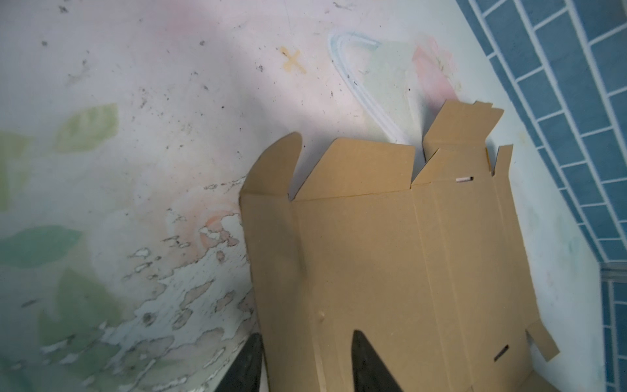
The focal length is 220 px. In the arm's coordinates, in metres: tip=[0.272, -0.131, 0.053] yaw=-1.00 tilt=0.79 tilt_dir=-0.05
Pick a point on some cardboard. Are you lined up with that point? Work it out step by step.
Cardboard: pixel (388, 256)
Spot straight below the gripper: (278, 325)
Error right in the image ≈ 0.103 m
Error up in the image ≈ 0.030 m
Image right, in the arm's axes = (cos(yaw), sin(yaw)) = (cos(-1.00), sin(-1.00)) = (0.540, -0.841)
Image up, in the arm's axes = (-sin(yaw), cos(yaw)) = (0.841, 0.540)
Move = error right × image right + error up × image up = 0.103 × (0.540, -0.841) + 0.030 × (0.841, 0.540) = (0.081, -0.070) m
Target = tip + move = (0.272, -0.131) + (0.081, -0.070) = (0.353, -0.201) m
Length of the move = √(0.081² + (-0.070)²) = 0.107 m
Lined up (within 0.02 m)? 0.107 ≥ 0.02, so no
